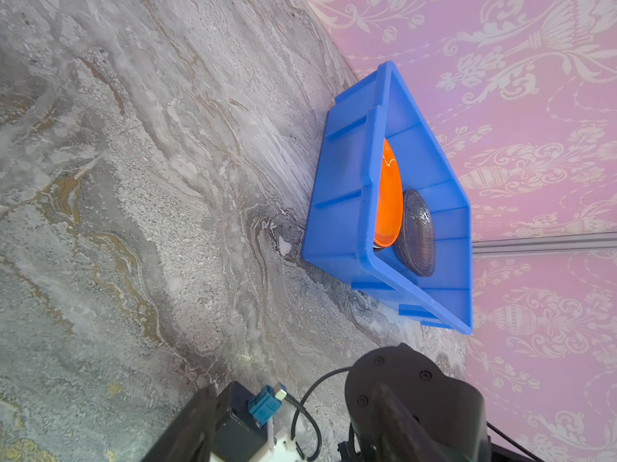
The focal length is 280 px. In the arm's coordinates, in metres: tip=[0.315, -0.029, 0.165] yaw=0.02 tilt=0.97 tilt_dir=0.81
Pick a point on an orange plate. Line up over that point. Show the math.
Orange plate: at (391, 196)
Spot straight below the gripper: (138, 343)
Offset right in the picture ≈ 0.323 m
Offset up in the picture ≈ 0.164 m
Picture right, in the arm's axes = (cos(yaw), sin(yaw)) = (cos(0.02), sin(0.02)) = (1.000, 0.020)
Picture up, in the arm's axes = (-sin(yaw), cos(yaw)) = (-0.020, 1.000)
Move = offset right · picture right + offset up · picture up = 0.323 · (1.000, 0.020) + 0.164 · (-0.020, 1.000) = (0.320, 0.170) m
Target = tip + move = (0.315, -0.029) + (0.320, 0.170) = (0.635, 0.141) m
Distance to move = √(0.320² + 0.170²) = 0.362 m
Already lined up (within 0.02 m)? 0.362 ≥ 0.02, so no
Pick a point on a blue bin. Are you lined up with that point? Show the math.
Blue bin: at (375, 111)
Spot straight below the gripper: (138, 343)
Offset right in the picture ≈ 0.184 m
Offset up in the picture ≈ 0.208 m
Picture right, in the arm's axes = (cos(yaw), sin(yaw)) = (cos(0.02), sin(0.02)) = (1.000, 0.020)
Picture up, in the arm's axes = (-sin(yaw), cos(yaw)) = (-0.020, 1.000)
Move = offset right · picture right + offset up · picture up = 0.184 · (1.000, 0.020) + 0.208 · (-0.020, 1.000) = (0.180, 0.212) m
Target = tip + move = (0.315, -0.029) + (0.180, 0.212) = (0.495, 0.183) m
Distance to move = √(0.180² + 0.212²) = 0.278 m
Lined up (within 0.02 m)? 0.278 ≥ 0.02, so no
